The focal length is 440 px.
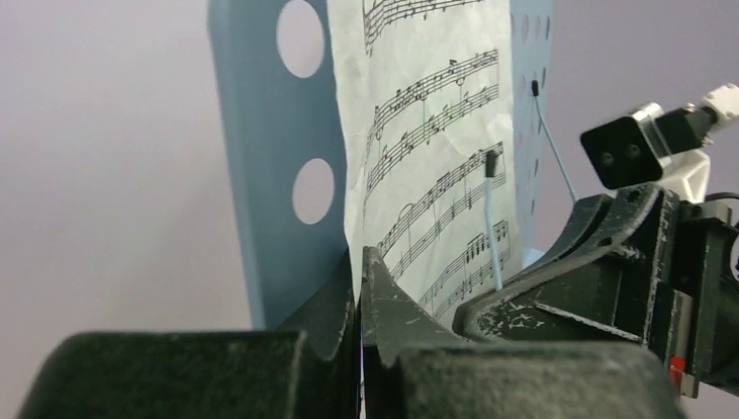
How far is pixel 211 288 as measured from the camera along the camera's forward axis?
571 millimetres

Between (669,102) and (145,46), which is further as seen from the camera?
(669,102)

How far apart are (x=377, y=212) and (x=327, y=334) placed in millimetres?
78

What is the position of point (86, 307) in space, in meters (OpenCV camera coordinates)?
(-0.321, 0.110, 0.487)

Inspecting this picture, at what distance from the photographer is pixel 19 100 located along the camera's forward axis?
0.41 m

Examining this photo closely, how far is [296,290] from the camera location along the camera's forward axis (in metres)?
0.11

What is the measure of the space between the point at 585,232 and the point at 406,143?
4.85 inches

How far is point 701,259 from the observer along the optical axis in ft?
0.67

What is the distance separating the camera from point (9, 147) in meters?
0.41

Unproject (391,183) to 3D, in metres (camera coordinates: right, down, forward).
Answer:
(0.008, -0.009, 0.159)

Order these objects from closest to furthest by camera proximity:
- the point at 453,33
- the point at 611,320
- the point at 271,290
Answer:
the point at 271,290, the point at 453,33, the point at 611,320

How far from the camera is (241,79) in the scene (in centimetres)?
8.6

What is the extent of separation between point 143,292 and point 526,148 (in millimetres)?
457

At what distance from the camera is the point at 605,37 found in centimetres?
65.4

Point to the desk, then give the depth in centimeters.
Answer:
(265, 160), 9.7 centimeters

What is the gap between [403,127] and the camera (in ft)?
0.52

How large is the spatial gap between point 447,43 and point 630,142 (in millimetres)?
144

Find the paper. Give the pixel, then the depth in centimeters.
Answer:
(432, 89), 17.1 centimeters

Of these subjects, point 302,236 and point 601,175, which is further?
point 601,175
